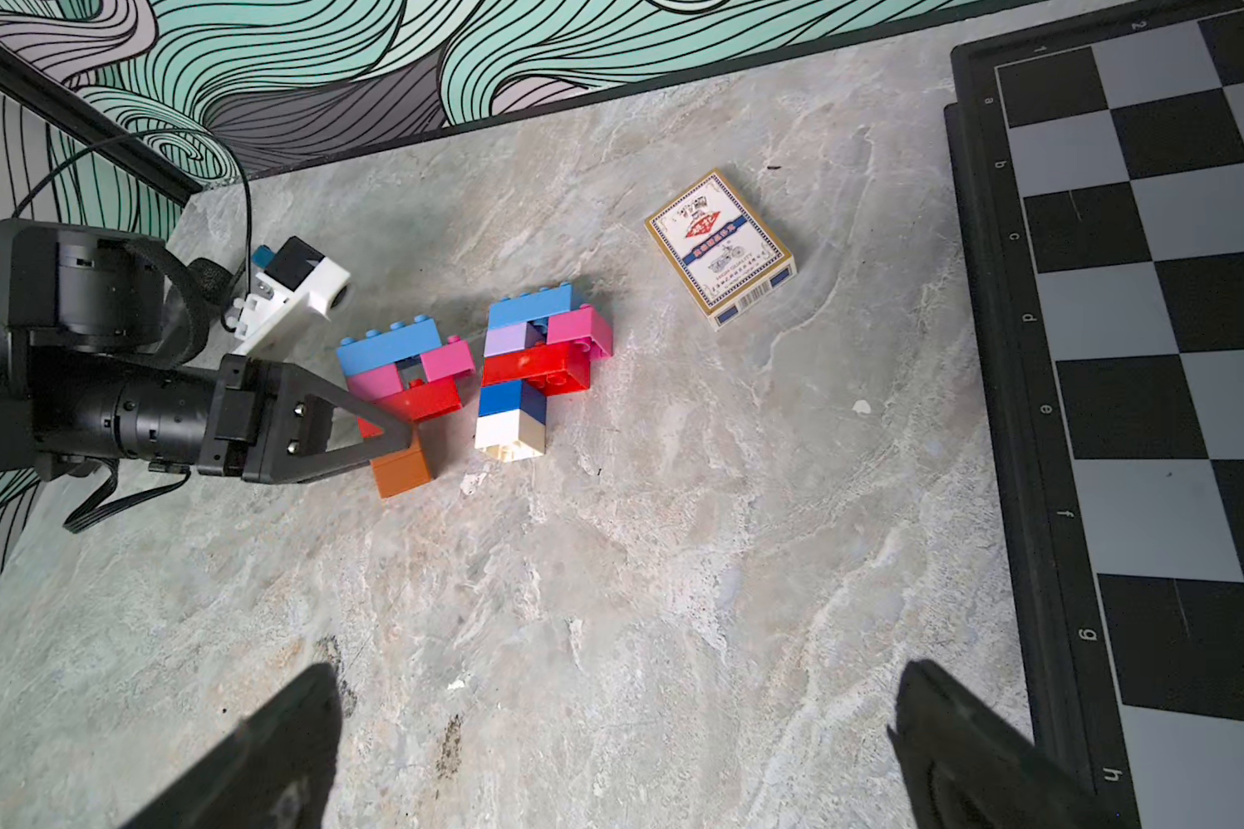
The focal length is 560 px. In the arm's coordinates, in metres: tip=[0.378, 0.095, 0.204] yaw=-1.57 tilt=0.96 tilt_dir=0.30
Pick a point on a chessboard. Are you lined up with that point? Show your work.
Chessboard: at (1172, 144)
Going straight down, the gripper lands at: (780, 665)
Gap right in the picture ≈ 0.196 m
Gap up in the picture ≈ 0.195 m
Picture right, in the arm's axes = (cos(yaw), sin(yaw)) = (cos(-1.57), sin(-1.57)) = (0.001, -1.000)
Picture up, in the arm's axes = (-sin(yaw), cos(yaw)) = (1.000, 0.001)
Move = gap right · picture right + gap up · picture up = 0.196 · (0.001, -1.000) + 0.195 · (1.000, 0.001) = (0.195, -0.196) m
Goal = tip + move = (0.378, 0.095) + (0.195, -0.196) = (0.573, -0.101) m
Distance to move = √(0.195² + (-0.196)²) = 0.276 m
Lined up (within 0.02 m)? 0.276 ≥ 0.02, so no
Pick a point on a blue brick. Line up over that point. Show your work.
Blue brick: at (403, 345)
Going straight down, the gripper lands at: (780, 665)
Gap right in the picture ≈ -0.225 m
Gap up in the picture ≈ 0.181 m
Picture right, in the arm's axes = (cos(yaw), sin(yaw)) = (cos(-1.57), sin(-1.57)) = (0.001, -1.000)
Picture up, in the arm's axes = (-sin(yaw), cos(yaw)) = (1.000, 0.001)
Move = gap right · picture right + gap up · picture up = -0.225 · (0.001, -1.000) + 0.181 · (1.000, 0.001) = (0.181, 0.225) m
Goal = tip + move = (0.378, 0.095) + (0.181, 0.225) = (0.559, 0.320) m
Distance to move = √(0.181² + 0.225²) = 0.289 m
Lined up to begin with (within 0.02 m)? 0.289 ≥ 0.02, so no
